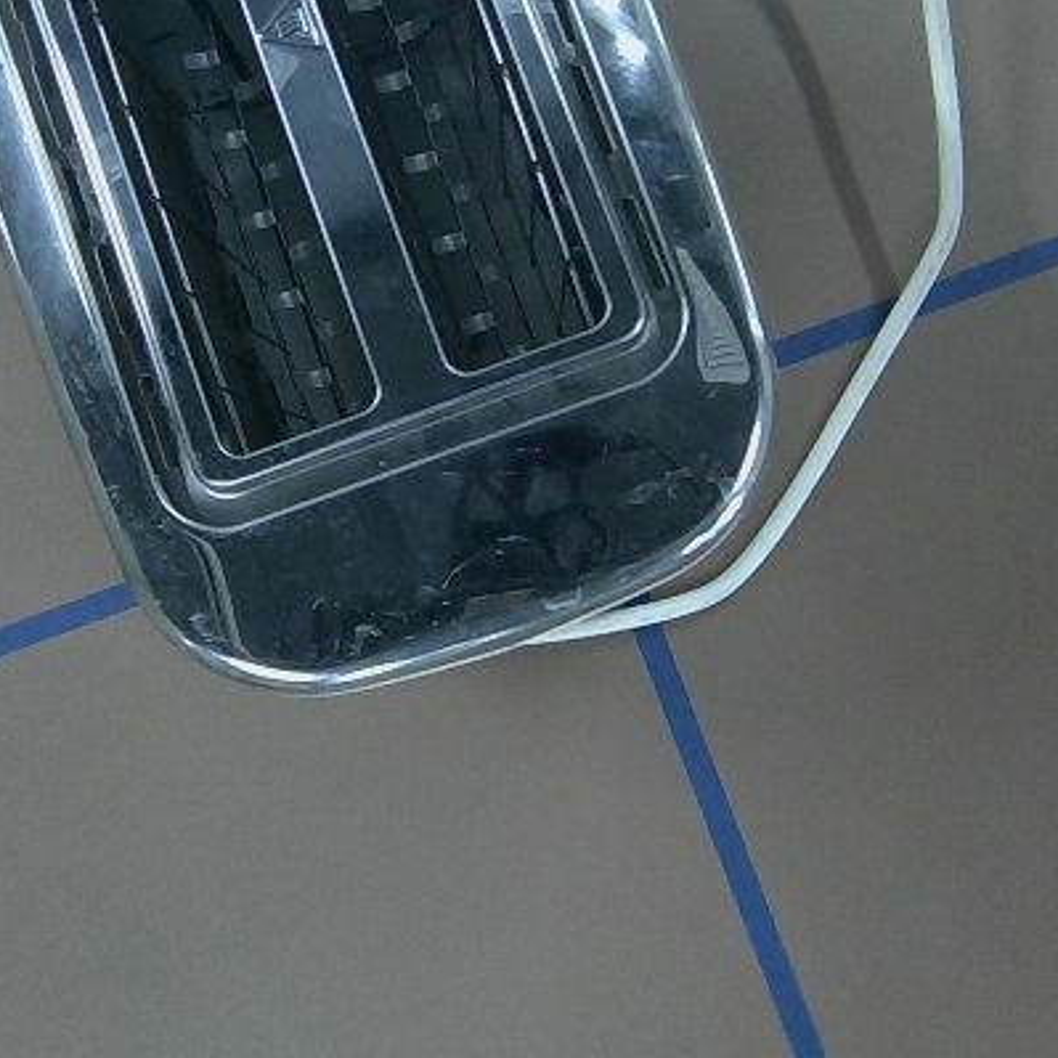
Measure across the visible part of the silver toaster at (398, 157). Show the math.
Actual size: about 15.2 cm
Endpoints: (20, 278), (674, 69)
Apparent size = sqrt((674 - 20)^2 + (278 - 69)^2) = 687 px
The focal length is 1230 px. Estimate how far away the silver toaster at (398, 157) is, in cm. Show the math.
Distance = focal length * actual size / apparent size = 1230 * 15.2 / 687 = 27.2 cm
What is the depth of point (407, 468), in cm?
26.3
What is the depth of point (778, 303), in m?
0.441
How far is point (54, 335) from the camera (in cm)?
27.6
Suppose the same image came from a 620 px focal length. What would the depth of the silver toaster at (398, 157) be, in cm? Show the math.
Distance = focal length * actual size / apparent size = 620 * 15.2 / 687 = 13.7 cm
